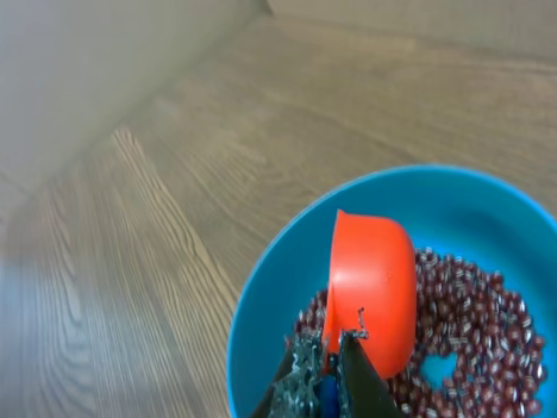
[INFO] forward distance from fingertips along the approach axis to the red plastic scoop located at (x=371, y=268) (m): 0.035
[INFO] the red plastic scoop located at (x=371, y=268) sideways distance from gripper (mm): right 12
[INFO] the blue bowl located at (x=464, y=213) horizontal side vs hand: right
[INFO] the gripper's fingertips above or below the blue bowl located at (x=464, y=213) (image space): below
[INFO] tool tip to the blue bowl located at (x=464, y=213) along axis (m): 0.125
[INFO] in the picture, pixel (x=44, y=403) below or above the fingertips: below
